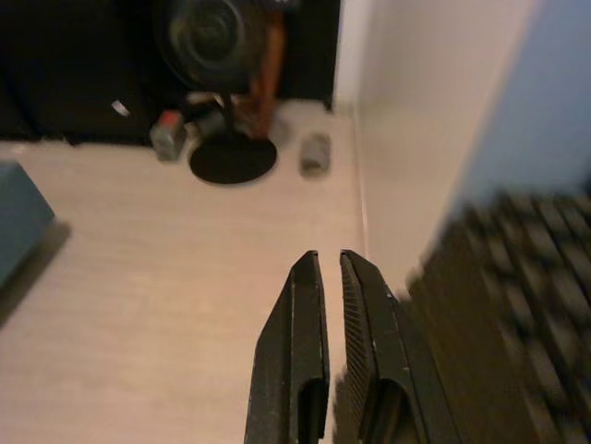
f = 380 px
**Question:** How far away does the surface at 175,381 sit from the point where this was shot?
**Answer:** About 83.2 centimeters from the camera.

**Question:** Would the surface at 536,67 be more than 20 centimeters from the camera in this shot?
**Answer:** Yes.

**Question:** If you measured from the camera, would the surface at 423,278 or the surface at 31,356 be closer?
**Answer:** That would be the surface at 423,278.

